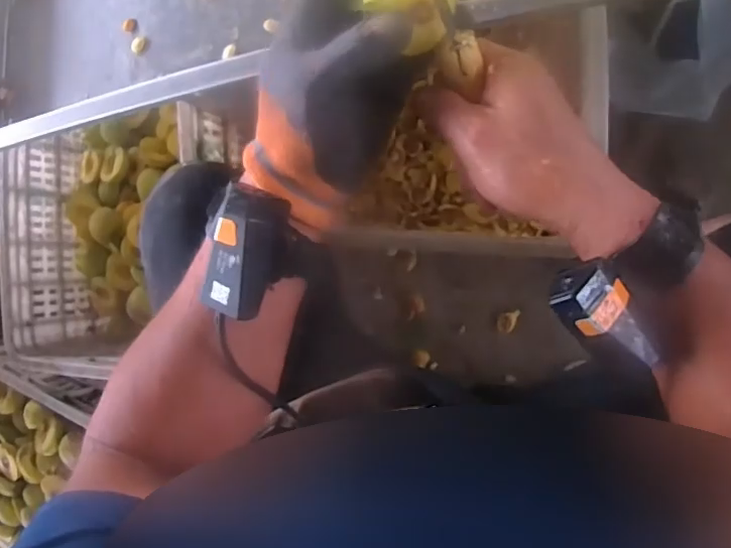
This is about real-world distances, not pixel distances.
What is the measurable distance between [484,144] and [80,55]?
0.49 m

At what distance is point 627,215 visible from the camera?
307 millimetres

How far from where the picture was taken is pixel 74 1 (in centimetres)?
59.6

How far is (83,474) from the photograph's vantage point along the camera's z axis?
1.165ft

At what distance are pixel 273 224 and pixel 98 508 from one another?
0.18 m

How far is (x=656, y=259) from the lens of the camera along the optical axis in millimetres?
302

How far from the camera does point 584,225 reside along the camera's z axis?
0.32m

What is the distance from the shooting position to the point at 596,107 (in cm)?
59.5

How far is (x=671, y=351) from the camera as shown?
1.016ft

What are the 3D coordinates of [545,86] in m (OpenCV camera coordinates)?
(0.099, -0.100, 0.320)

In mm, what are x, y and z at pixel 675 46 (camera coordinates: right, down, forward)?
(436, -299, 748)

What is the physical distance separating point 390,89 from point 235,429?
23.5 cm

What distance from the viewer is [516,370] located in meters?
0.90

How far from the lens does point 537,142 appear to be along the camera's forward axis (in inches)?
12.20

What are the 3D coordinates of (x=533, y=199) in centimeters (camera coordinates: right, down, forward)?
(8.8, -3.8, 31.8)
